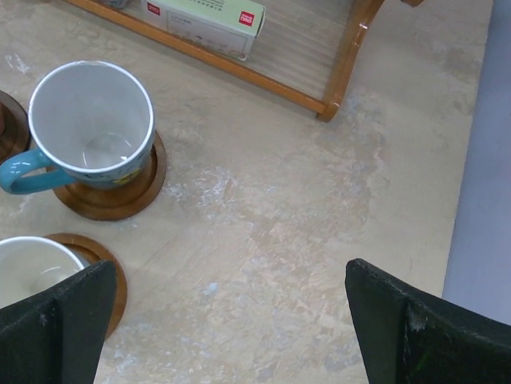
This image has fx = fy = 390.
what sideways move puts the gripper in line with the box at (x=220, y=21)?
10 mm left
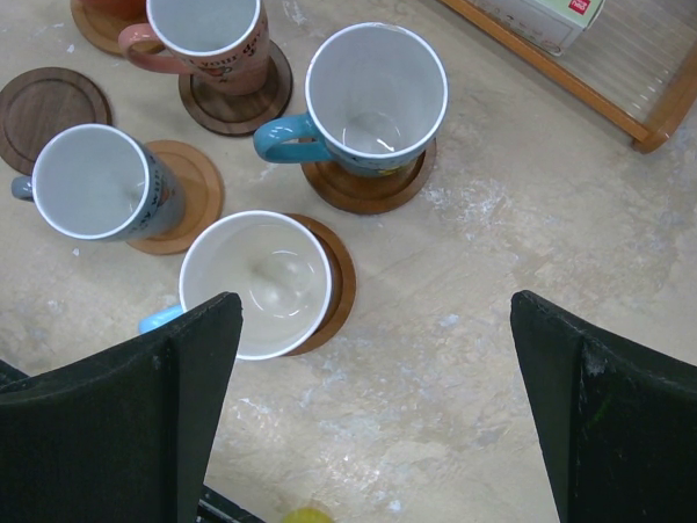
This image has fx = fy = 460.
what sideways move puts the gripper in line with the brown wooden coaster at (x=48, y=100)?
259 mm left
